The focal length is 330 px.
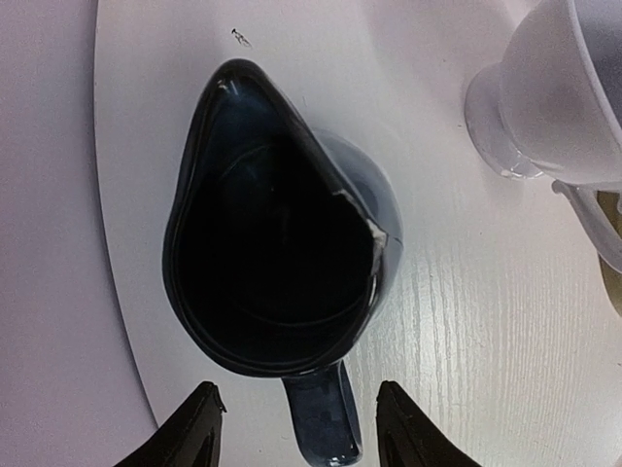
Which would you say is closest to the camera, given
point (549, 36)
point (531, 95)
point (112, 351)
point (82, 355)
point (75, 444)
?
point (549, 36)

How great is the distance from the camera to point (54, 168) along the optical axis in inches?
5.22

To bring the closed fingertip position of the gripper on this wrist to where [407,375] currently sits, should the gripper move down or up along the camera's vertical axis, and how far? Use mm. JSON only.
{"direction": "down", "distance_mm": 25}

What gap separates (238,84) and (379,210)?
0.337 feet

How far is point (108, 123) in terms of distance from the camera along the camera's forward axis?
159mm

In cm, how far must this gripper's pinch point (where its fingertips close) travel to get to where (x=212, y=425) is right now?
2.9

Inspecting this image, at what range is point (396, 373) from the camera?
0.157 metres

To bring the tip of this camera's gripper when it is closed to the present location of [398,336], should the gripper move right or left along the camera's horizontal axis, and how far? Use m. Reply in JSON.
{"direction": "right", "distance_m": 0.049}

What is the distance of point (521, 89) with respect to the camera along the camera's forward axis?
0.285 feet

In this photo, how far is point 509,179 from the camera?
0.147 m

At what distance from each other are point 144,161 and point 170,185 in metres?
0.021

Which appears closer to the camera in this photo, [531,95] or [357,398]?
[531,95]

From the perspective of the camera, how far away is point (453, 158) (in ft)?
0.488

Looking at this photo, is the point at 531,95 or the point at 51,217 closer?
the point at 531,95

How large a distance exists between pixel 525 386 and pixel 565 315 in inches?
1.93

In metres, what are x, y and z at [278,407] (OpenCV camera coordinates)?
(-0.013, 0.097, 0.162)

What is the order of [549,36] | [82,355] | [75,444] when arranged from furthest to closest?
[82,355] → [75,444] → [549,36]

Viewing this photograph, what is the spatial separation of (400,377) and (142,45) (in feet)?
0.762

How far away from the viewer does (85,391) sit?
0.405 feet

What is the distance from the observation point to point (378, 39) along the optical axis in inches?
5.79

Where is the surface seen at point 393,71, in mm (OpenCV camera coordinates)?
(45, -78, 148)

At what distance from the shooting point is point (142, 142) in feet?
0.518

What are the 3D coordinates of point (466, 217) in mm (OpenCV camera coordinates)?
(82, -5, 150)

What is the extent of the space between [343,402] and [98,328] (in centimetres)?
13.7

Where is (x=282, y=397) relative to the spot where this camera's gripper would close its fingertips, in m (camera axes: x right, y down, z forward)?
(-0.010, 0.038, 0.068)

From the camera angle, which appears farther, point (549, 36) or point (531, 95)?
point (531, 95)

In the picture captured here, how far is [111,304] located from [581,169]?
22.4 centimetres
